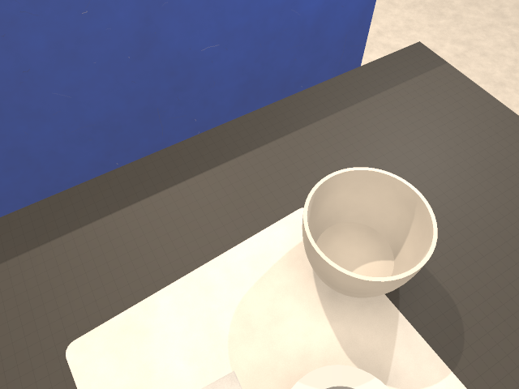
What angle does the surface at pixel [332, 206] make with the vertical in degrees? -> 14
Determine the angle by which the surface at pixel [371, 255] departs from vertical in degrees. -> 90
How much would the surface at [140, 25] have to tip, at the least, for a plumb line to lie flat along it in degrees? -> 0
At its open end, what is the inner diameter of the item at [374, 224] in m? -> 0.115
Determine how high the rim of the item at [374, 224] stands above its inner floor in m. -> 0.079
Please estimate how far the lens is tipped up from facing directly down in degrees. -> 34
